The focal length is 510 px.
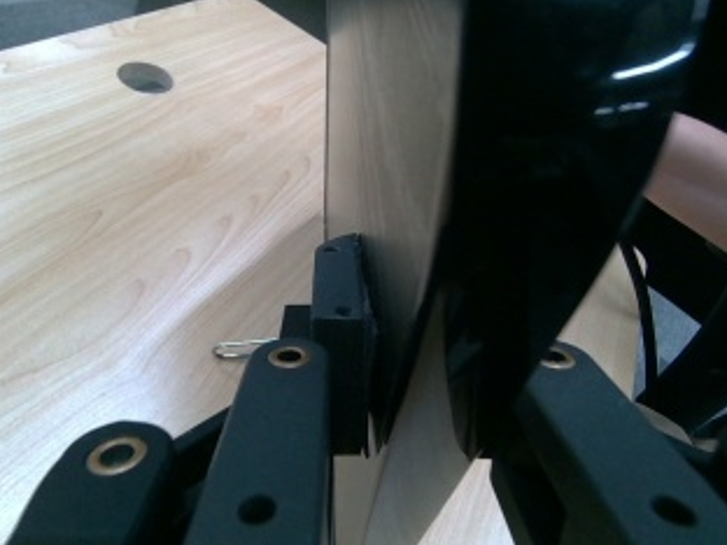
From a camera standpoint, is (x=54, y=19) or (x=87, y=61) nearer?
(x=87, y=61)

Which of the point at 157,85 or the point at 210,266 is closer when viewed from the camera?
the point at 210,266

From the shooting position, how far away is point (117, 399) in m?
0.271

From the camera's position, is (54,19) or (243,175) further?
(54,19)

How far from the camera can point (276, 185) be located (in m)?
0.430

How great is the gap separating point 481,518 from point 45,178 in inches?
14.50

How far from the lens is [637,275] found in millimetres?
531

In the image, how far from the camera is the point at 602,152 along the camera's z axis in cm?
4.5

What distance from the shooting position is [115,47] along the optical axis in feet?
1.525

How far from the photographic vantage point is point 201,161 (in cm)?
41.3

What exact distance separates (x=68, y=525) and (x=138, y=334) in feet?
0.892

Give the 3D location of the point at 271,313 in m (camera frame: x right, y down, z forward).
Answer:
(-0.064, 0.028, 0.346)

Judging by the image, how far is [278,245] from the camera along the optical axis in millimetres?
388

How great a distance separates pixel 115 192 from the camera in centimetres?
35.9

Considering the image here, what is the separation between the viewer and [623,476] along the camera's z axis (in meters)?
0.057

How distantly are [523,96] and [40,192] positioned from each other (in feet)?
1.235

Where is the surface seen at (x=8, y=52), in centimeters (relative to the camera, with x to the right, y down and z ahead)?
(-29.9, -18.5, 40.7)

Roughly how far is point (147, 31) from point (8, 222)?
28.6 centimetres

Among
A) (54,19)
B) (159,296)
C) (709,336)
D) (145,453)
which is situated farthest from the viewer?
(54,19)

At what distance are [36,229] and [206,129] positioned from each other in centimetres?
17.5

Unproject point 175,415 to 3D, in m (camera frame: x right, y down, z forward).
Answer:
(-0.105, 0.080, 0.277)

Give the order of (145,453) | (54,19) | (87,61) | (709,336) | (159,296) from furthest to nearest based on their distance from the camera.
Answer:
1. (54,19)
2. (709,336)
3. (87,61)
4. (159,296)
5. (145,453)

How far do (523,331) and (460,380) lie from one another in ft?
0.038
